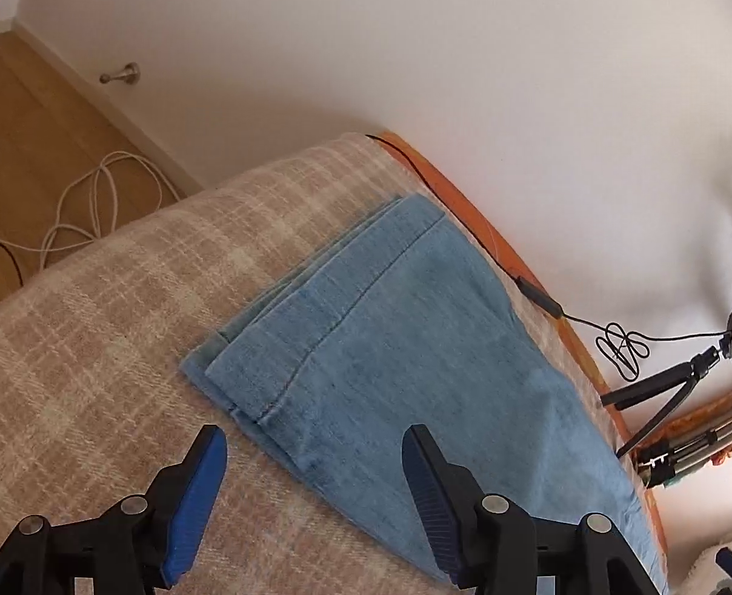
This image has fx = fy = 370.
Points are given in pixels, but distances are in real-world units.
est. distance the spot at (397, 208) to the spot at (553, 93) = 231mm
est. distance the spot at (232, 272) to the spot at (131, 165) = 549mm
est. distance the spot at (108, 205) to the spot at (508, 517) = 619mm
estimated depth of the spot at (397, 208) = 252mm
depth to the spot at (131, 165) = 526mm
the spot at (406, 509)/the spot at (508, 517) farther from lens = the spot at (406, 509)
the spot at (108, 205) observed depth = 467mm
